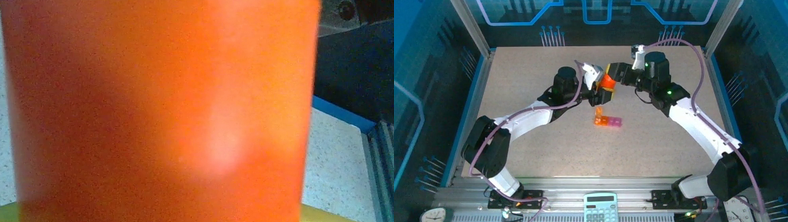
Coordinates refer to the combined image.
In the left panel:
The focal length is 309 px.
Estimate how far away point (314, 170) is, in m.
0.453
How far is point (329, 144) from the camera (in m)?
0.509
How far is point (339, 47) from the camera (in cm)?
56.5
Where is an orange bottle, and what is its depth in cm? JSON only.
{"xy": [161, 101], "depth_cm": 4.4}
